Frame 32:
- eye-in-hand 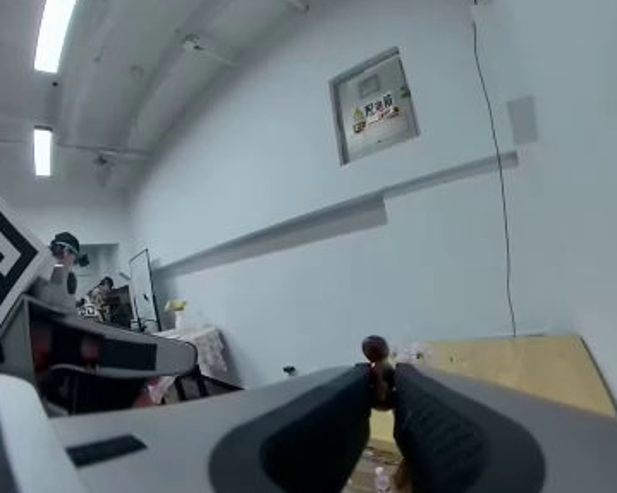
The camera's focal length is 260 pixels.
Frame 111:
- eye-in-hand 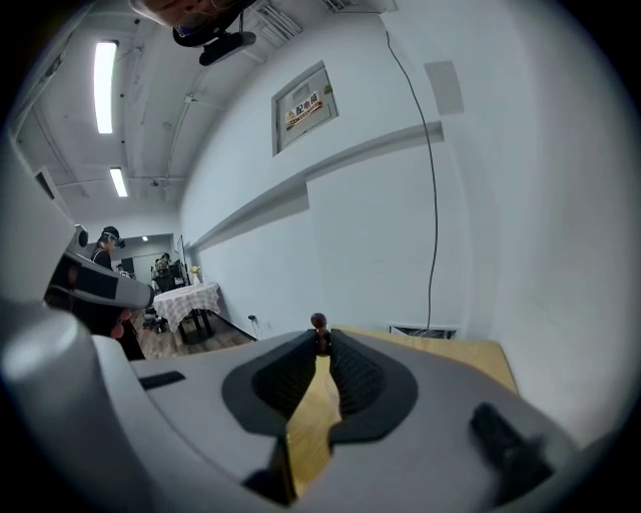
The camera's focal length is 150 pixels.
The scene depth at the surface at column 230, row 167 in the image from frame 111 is 1176 mm.
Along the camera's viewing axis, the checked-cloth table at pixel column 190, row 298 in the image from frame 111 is 1503 mm out.
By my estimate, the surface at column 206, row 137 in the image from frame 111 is 1660 mm from the camera.
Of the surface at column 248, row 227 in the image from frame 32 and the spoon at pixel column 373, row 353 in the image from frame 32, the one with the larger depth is the surface at column 248, row 227 in the image from frame 32.
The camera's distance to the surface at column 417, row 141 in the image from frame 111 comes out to 446 mm.
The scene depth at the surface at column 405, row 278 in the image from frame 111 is 566 mm.
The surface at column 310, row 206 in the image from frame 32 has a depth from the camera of 1554 mm.
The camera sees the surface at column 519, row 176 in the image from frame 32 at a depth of 809 mm.
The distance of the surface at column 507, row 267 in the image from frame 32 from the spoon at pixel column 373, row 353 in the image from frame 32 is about 1107 mm.
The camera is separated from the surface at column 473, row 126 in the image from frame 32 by 889 mm.
